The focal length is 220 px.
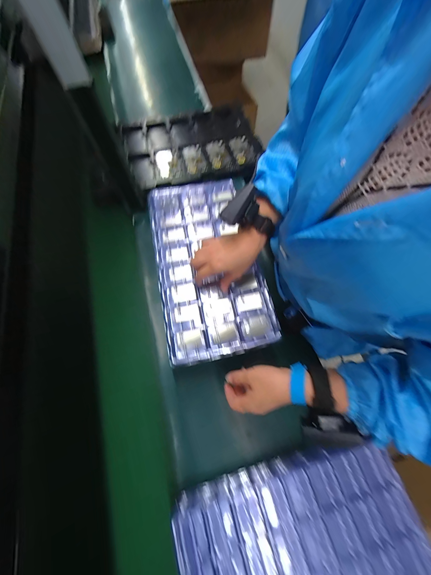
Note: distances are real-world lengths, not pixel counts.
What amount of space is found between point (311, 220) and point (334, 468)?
1.427 feet

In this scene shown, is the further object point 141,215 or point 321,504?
point 141,215

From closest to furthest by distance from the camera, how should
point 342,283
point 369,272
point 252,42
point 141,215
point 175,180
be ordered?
1. point 369,272
2. point 342,283
3. point 141,215
4. point 175,180
5. point 252,42

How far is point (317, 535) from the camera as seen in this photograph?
355 mm

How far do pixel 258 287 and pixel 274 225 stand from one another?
0.129 m

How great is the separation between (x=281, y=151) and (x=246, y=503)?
0.569 meters

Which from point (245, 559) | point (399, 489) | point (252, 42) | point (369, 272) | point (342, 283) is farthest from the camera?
point (252, 42)

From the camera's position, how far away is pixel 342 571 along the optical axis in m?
0.341

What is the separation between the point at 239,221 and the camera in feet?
1.113

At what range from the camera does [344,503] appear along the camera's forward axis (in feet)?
1.201

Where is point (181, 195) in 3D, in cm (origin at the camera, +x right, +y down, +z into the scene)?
(-8.3, -22.3, 52.0)

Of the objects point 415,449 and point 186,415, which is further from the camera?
point 186,415

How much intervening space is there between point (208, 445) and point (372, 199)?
0.488 meters

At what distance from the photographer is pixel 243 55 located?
1271 millimetres

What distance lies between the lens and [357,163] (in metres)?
0.174

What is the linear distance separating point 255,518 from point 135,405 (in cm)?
40.2

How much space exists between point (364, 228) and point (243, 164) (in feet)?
2.164

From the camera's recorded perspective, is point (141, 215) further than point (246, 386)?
Yes

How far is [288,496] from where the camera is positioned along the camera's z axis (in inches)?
14.92

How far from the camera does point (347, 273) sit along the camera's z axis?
0.212 m

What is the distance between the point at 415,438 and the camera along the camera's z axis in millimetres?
243

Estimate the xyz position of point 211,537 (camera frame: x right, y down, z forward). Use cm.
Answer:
(-0.6, 40.4, 34.8)

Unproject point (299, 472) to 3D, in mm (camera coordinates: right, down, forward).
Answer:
(148, 325, 378)
